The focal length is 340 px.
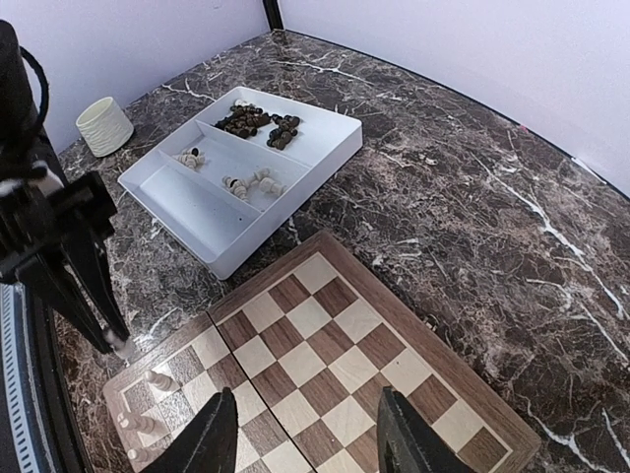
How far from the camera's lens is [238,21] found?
0.791m

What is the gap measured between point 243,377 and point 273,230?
0.556 ft

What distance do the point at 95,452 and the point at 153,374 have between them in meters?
0.139

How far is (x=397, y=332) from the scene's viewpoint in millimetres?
267

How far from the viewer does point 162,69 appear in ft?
2.459

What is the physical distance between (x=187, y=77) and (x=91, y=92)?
0.829ft

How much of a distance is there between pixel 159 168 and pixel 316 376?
16.16 inches

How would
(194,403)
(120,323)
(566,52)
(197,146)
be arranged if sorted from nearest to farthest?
(120,323) → (194,403) → (566,52) → (197,146)

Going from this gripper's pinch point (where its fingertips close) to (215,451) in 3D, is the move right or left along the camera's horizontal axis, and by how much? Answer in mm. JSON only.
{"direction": "left", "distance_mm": 24}

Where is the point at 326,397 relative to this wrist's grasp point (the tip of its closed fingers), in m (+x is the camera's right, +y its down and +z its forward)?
(0.016, 0.074, 0.151)

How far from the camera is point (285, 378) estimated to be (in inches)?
10.21

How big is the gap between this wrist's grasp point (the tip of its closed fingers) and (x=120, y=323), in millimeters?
156

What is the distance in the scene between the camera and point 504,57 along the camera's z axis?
39.9cm

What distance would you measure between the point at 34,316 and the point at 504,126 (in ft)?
2.453

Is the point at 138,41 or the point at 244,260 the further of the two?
the point at 138,41

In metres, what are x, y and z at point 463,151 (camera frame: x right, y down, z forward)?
(0.210, -0.114, 0.408)

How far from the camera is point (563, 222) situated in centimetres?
31.6

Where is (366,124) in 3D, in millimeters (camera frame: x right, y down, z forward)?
(90, -165, 473)

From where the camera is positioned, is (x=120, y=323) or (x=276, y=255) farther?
(x=276, y=255)

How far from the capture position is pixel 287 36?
2.467 ft

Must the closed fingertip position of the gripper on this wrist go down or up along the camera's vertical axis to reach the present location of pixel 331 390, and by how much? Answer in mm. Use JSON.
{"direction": "down", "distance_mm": 69}

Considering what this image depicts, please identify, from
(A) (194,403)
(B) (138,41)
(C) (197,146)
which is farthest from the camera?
(B) (138,41)

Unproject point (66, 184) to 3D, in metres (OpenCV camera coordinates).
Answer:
(-0.162, -0.035, 0.187)

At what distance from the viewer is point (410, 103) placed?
1.603 feet

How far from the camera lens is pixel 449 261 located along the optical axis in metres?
0.321

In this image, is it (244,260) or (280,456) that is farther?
(244,260)

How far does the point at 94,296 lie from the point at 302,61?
2.055ft
